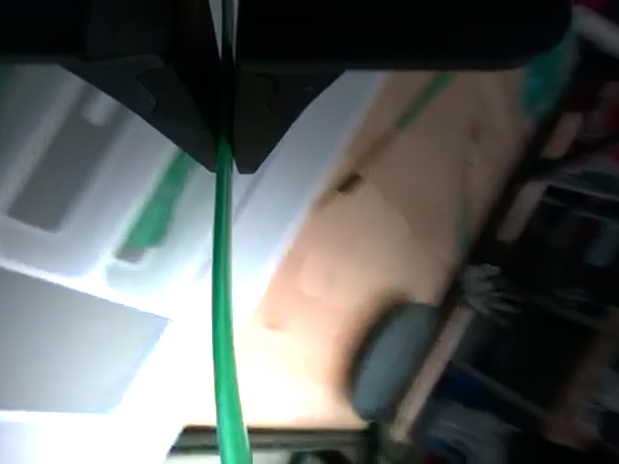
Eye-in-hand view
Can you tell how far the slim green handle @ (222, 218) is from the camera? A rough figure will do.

The slim green handle @ (222, 218) has a depth from the camera of 9 centimetres.

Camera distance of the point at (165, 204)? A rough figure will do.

Looking through the camera, the point at (165, 204) is about 27 centimetres away.

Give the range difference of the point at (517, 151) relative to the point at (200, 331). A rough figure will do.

How much farther the point at (517, 151) is than the point at (200, 331) from the camera: 41 centimetres.

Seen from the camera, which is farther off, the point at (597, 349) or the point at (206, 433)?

Ranking the point at (597, 349) and the point at (206, 433) by depth, the farther comes out as the point at (597, 349).

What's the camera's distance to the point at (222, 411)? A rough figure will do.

The estimated depth of the point at (222, 411) from the camera is 8 centimetres.

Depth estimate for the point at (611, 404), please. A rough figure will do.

Along the camera's viewing axis, the point at (611, 404) is 237 centimetres out.

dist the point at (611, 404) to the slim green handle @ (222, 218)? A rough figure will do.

The direct distance between the point at (611, 404) and the slim green handle @ (222, 218) works out to 294 centimetres.

